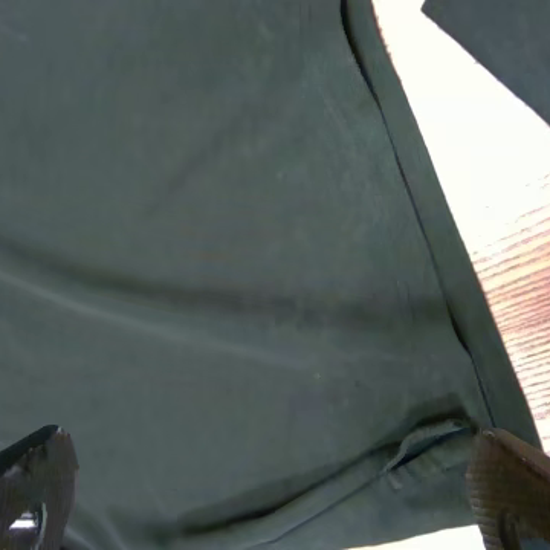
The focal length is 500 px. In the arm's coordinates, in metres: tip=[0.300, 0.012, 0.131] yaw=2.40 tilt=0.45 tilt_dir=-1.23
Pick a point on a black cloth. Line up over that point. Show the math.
Black cloth: pixel (141, 260)
Spot straight below the gripper: (397, 288)
Error right in the image: about -0.142 m
Error up in the image: about 0.000 m
Image right, in the arm's axes = (cos(yaw), sin(yaw)) = (cos(2.40), sin(2.40)) = (-0.737, 0.675)
Image up, in the arm's axes = (-sin(yaw), cos(yaw)) = (-0.675, -0.737)
Move = error right * image right + error up * image up = -0.142 * (-0.737, 0.675) + 0.000 * (-0.675, -0.737) = (0.105, -0.096) m
Goal = tip + move = (0.300, 0.012) + (0.105, -0.096) = (0.405, -0.084) m
Distance to move = sqrt(0.105^2 + (-0.096)^2) = 0.142 m
Already lined up (within 0.02 m)? 0.142 >= 0.02, so no
